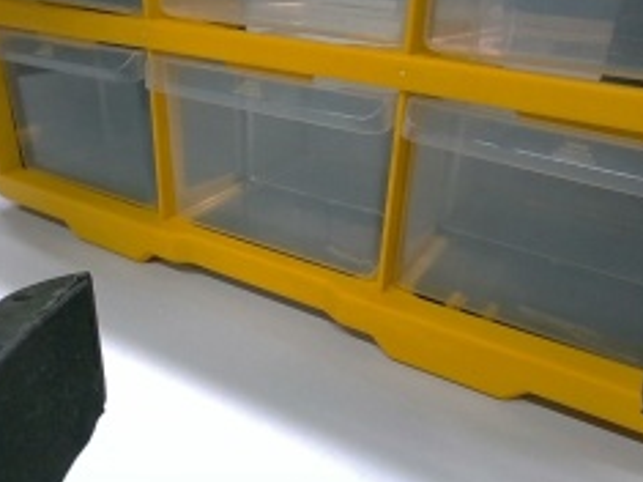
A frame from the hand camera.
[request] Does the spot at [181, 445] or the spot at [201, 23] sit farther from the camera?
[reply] The spot at [201, 23].
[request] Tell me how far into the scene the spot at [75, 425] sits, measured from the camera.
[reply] 86 mm.
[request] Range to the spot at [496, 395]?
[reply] 224 mm.
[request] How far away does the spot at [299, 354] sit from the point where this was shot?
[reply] 246 mm.
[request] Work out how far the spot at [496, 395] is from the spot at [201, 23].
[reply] 191 mm.
